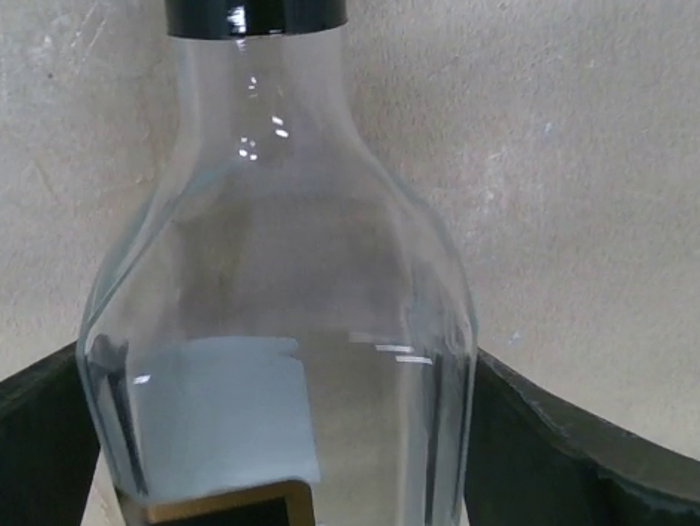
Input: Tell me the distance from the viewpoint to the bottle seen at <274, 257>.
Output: 5.2 inches
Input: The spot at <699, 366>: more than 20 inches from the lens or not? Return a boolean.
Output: false
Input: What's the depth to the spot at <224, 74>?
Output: 5.1 inches
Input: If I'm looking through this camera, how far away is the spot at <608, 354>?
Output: 7.2 inches
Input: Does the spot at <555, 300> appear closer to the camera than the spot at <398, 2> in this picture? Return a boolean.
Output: false
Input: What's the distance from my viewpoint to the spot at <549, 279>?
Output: 6.7 inches
